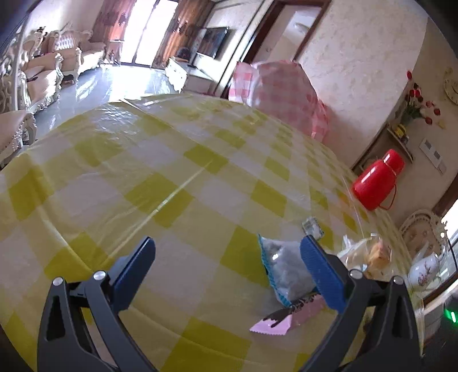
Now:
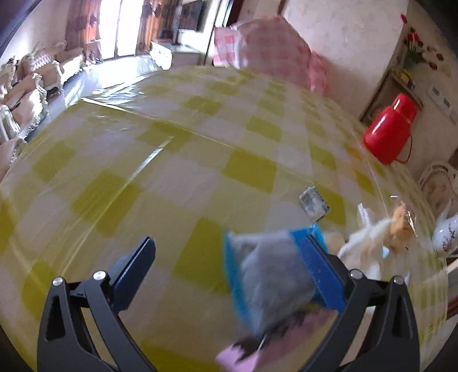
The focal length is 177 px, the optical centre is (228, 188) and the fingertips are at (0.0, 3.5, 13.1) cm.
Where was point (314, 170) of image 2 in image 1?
[312, 207]
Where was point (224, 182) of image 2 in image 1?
[252, 204]
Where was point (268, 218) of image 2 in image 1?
[282, 234]
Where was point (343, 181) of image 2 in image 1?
[333, 219]
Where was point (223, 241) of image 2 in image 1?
[258, 241]
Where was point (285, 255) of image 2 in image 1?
[298, 256]
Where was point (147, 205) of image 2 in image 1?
[198, 209]
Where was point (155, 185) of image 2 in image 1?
[202, 196]
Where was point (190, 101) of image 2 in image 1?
[219, 131]
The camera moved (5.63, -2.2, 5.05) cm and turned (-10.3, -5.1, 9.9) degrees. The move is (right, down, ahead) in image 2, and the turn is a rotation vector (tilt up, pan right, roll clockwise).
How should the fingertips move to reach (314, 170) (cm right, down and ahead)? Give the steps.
Match in image 1: (312, 207)
Lens distortion: too large to triangulate
Depth by eye ≈ 24.2 cm
Right of the camera ≈ 12.8 cm
Down from the camera ≈ -2.8 cm
Offset = (right, down, depth) - fingertips = (12.8, -2.8, 24.2) - (0.0, 3.5, 13.1) = (12.8, -6.3, 11.1) cm
Between the fingers? no
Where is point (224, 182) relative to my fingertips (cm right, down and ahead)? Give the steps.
Match in image 1: (252, 204)
Lens distortion: small
Corrected for the turn = (252, 204) rotated by (10.3, 5.1, -9.9) degrees = (268, 166)
Disparity in x = 268 - 224 = 44 px
Pixels from centre = 268 - 228 = 40 px
Depth = (focal length × move right - pixels from centre × move ahead) / disparity = (177 × 5.63 - 40 × 5.05) / 44 = (996.51 - 202) / 44 = 794.51 / 44 = 18.1 cm
Right of the camera = (x - centre x) × depth / focal length = (224 - 228) × 18.1 / 177 = -0.4 cm
Down from the camera = (y - centre y) × depth / focal length = (182 - 188) × 18.1 / 177 = -0.6 cm
Offset = (right, down, depth) - fingertips = (-0.4, -0.6, 18.1) - (0.0, 3.5, 13.1) = (-0.4, -4.1, 5.0) cm
Between the fingers? no
